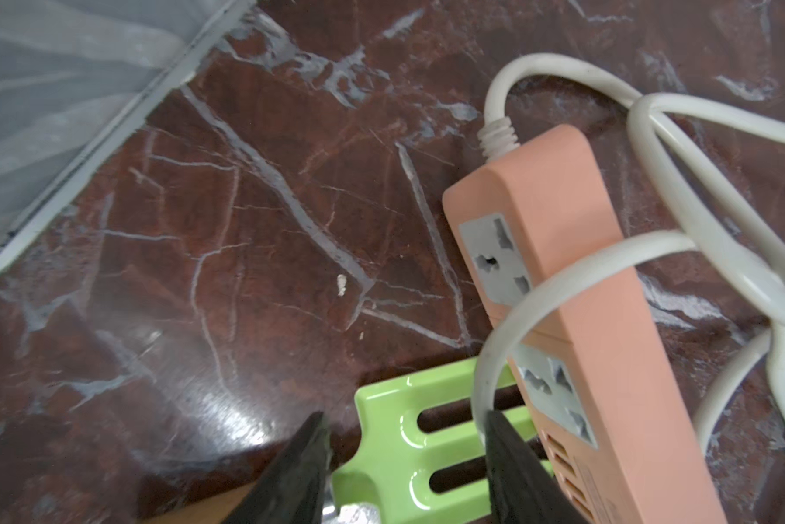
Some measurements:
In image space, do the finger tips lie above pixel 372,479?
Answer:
yes
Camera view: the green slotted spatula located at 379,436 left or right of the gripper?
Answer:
left
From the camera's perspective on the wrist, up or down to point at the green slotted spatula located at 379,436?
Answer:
down
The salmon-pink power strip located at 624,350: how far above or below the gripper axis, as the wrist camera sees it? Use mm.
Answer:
23 up
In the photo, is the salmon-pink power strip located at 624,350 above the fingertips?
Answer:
yes
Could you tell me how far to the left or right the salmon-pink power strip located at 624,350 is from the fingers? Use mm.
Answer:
69 to the right
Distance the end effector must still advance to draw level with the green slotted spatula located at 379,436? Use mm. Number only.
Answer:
20
